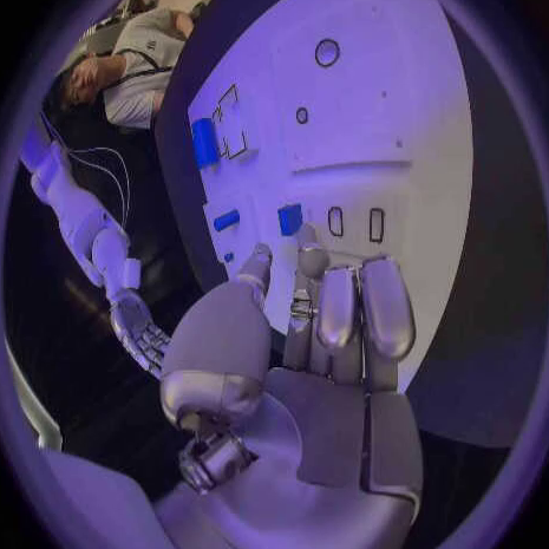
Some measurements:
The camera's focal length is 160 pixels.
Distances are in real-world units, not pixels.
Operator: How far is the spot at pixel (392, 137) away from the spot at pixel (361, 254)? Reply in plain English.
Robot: They're about 8.3cm apart.
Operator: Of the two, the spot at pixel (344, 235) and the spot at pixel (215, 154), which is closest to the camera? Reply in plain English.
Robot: The spot at pixel (344, 235), it seems.
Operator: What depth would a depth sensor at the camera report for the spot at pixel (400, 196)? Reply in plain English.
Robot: I'd say 9.2cm.
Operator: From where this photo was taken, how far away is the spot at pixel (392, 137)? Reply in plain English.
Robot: Roughly 7.7cm from the viewpoint.
